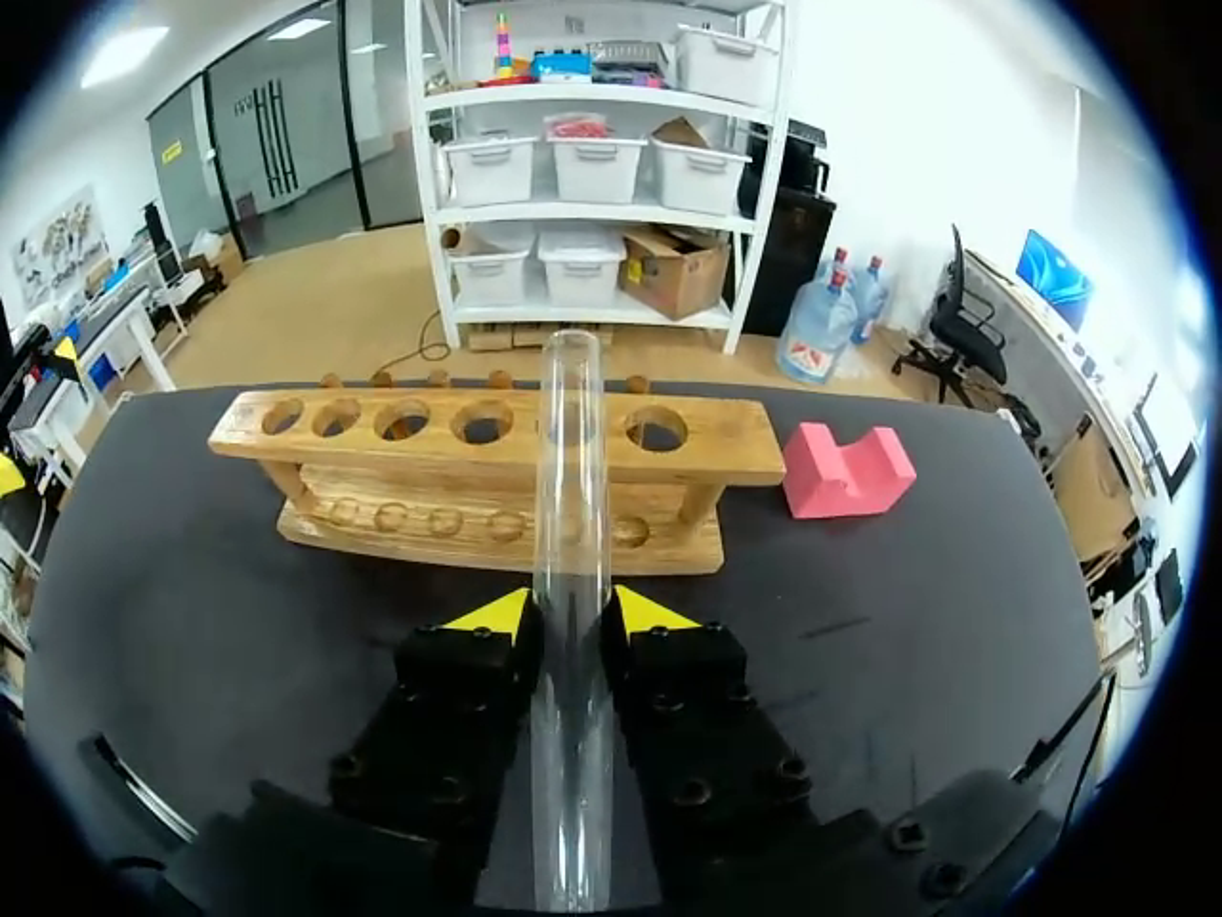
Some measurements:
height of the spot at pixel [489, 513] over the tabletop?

Its height is 16 millimeters.

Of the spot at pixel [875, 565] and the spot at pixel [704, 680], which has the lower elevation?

The spot at pixel [875, 565] is lower.

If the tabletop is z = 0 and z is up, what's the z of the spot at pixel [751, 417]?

It's 87 millimeters up.

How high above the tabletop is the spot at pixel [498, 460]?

It's 86 millimeters up.

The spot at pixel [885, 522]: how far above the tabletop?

It's 0 millimeters up.

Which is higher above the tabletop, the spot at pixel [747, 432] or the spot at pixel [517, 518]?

The spot at pixel [747, 432] is higher.

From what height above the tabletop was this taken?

The camera is at 182 millimeters.

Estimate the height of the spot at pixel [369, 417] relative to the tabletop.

It's 85 millimeters up.

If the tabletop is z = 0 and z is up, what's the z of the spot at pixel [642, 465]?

Its height is 88 millimeters.

